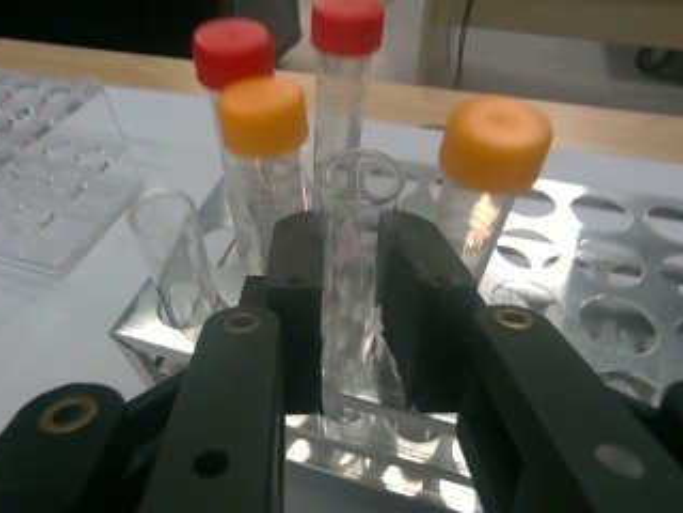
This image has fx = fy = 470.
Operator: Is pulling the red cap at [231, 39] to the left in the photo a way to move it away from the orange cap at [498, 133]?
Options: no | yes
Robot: yes
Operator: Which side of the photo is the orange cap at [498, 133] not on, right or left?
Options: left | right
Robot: left
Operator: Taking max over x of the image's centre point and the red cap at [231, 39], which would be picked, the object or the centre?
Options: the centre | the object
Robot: the centre
